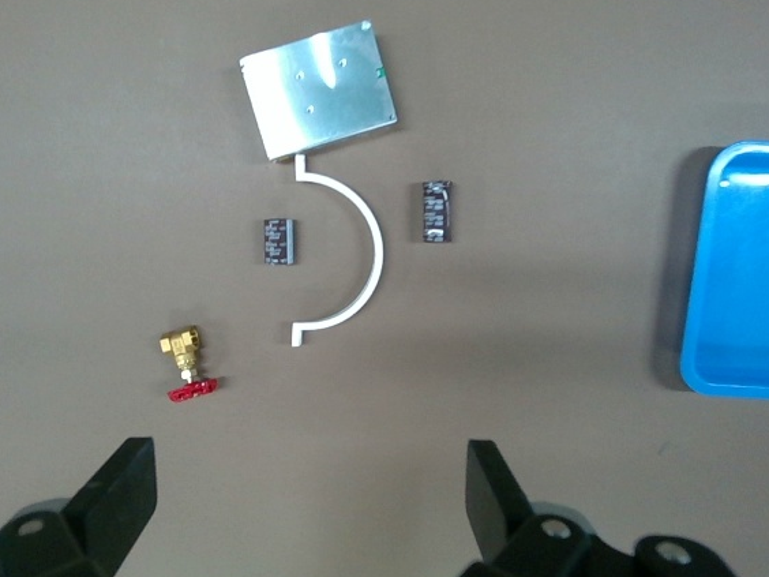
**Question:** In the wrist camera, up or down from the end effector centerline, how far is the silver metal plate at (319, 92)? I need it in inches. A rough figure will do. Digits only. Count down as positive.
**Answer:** -8

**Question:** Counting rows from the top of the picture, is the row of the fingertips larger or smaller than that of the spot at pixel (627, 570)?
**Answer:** smaller

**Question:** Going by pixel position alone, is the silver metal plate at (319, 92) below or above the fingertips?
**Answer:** above

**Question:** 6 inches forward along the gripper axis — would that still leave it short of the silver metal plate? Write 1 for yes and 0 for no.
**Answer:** 1

